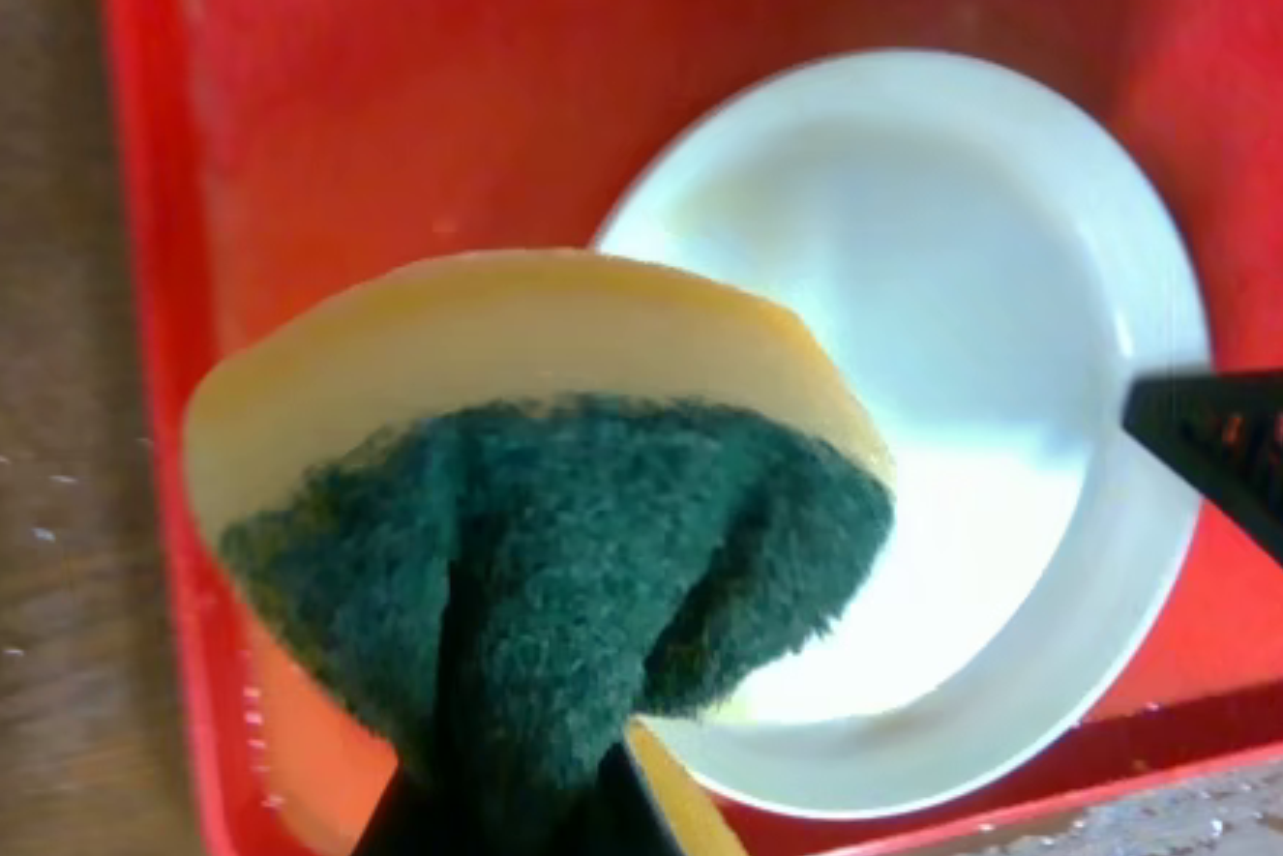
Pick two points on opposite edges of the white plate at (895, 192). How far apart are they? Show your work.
Physical size ≈ 19.6 cm
Opposite edges: (873, 52), (963, 790)
Size in the image = √((963 − 873)² + (790 − 52)²) = 743 px
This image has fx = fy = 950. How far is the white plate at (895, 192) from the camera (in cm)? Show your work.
Depth = focal length × physical size / size in the image = 950 × 19.6 / 743 = 25.1 cm
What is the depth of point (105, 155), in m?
0.196
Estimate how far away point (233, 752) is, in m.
0.209
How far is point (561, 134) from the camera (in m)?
0.218
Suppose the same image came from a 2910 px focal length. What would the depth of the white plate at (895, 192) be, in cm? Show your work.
Depth = focal length × physical size / size in the image = 2910 × 19.6 / 743 = 76.8 cm
